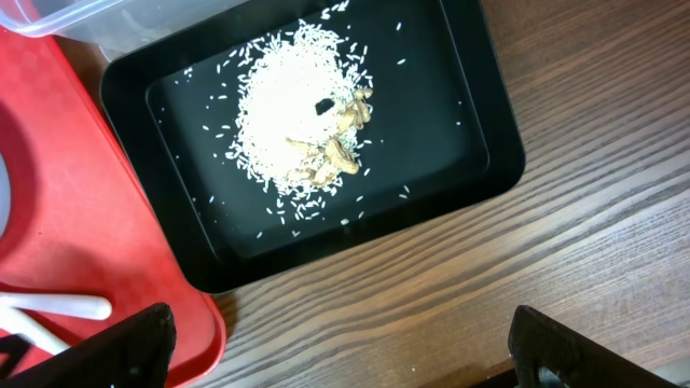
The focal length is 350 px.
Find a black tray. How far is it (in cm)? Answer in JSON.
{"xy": [456, 162], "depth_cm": 28.5}
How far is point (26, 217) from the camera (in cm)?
30.3
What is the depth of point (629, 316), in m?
0.31
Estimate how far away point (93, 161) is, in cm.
29.3
